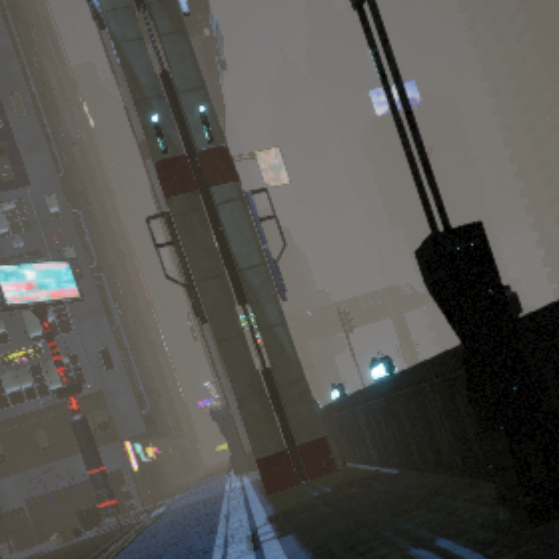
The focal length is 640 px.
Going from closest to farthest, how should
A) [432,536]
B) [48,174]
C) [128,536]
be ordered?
1. [432,536]
2. [128,536]
3. [48,174]

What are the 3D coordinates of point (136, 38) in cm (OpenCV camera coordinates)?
(-383, -654, 2108)

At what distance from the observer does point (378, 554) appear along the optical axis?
660cm

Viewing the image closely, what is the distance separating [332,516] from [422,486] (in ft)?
5.31

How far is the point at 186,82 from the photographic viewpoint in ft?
68.4

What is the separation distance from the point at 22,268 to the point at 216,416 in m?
12.3

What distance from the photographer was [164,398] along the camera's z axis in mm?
61473

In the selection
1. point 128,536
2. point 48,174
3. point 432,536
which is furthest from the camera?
point 48,174

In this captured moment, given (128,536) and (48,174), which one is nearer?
(128,536)

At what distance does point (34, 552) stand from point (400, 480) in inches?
918

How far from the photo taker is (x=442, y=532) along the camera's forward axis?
6.55 meters

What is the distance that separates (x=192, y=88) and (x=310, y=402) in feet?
32.0

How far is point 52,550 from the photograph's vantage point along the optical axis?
2598 cm

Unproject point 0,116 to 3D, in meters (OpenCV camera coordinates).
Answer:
(-14.91, -8.27, 40.94)

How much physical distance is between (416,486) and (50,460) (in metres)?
33.5

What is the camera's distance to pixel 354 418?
53.9 feet

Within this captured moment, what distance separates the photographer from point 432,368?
9.94 m

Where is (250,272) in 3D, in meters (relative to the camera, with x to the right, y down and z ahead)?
(-0.72, -0.02, 19.49)

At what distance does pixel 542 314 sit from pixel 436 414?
4.01m

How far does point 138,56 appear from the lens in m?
20.9

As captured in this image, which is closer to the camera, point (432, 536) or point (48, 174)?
point (432, 536)

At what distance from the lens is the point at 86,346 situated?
37.9m
